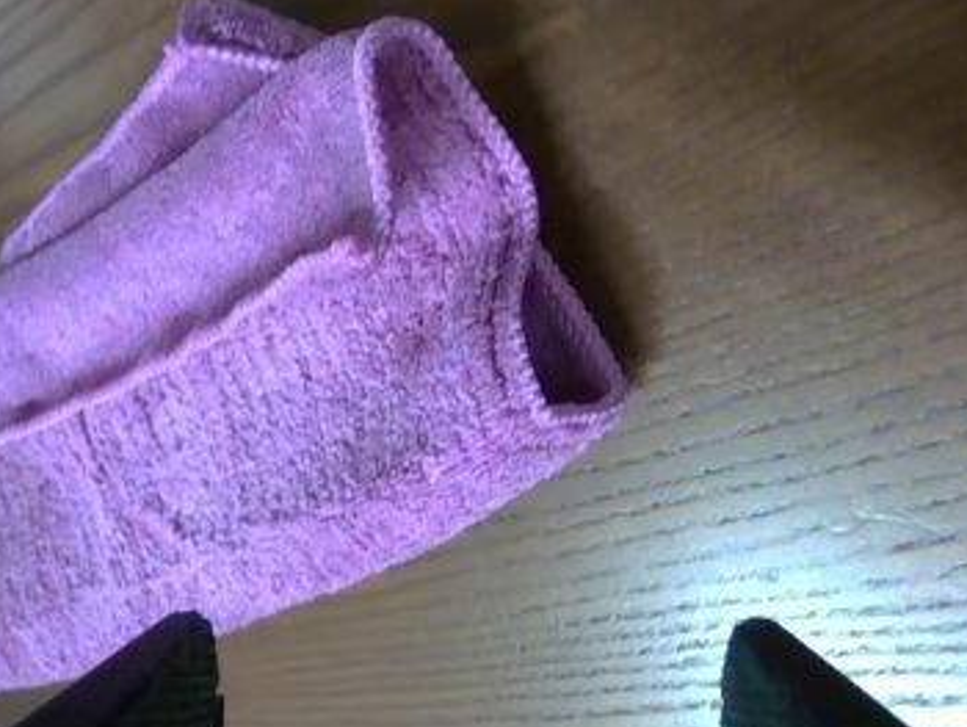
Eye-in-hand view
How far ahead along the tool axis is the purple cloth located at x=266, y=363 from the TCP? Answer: It's 11.7 centimetres.
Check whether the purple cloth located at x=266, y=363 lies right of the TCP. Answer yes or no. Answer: No.
